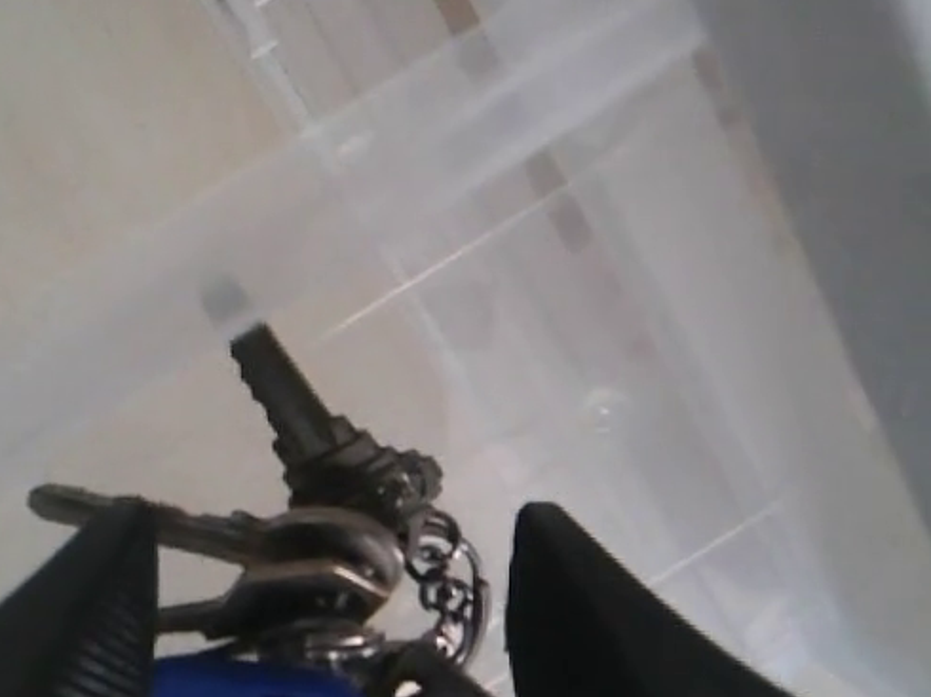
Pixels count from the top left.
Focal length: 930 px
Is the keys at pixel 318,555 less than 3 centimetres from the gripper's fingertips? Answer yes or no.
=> Yes.
